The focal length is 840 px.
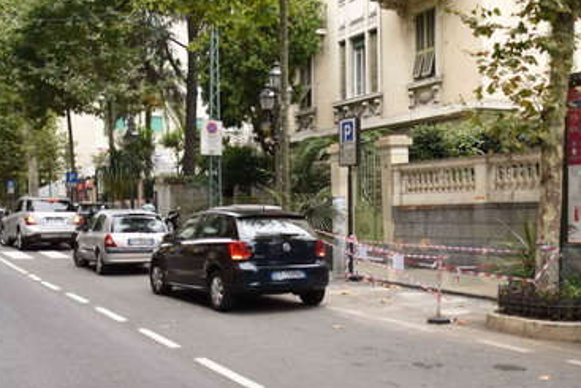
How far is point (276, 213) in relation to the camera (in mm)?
13221

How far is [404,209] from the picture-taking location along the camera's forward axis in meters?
19.2

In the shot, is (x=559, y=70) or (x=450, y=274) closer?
(x=559, y=70)

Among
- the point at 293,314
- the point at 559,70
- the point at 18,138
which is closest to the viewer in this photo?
the point at 559,70

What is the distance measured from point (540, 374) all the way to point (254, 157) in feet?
76.4

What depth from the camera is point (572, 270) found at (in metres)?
11.6

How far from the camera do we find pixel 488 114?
1177 cm

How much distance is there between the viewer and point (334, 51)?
29846 mm

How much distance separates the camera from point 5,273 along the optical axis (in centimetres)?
1983

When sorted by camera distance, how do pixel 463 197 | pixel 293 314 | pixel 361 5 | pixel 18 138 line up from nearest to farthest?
pixel 293 314 → pixel 463 197 → pixel 361 5 → pixel 18 138

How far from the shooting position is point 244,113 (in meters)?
30.2

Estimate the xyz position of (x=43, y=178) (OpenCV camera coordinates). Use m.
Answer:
(-19.07, -1.16, 67.40)

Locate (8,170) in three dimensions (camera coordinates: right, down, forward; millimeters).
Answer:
(-22323, -1807, 69396)

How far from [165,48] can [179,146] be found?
990 cm

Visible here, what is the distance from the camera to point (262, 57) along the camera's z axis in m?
28.9

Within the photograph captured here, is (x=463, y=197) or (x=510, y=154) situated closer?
(x=510, y=154)

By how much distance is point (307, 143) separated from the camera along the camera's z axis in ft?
77.7

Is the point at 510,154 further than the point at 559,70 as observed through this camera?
Yes

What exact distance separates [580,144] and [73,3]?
21.9 metres

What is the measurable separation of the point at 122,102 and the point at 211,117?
7712mm

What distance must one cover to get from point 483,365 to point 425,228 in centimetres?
1027

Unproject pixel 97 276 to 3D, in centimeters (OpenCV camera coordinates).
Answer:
(-428, 185, 1909)

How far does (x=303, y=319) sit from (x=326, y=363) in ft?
11.3
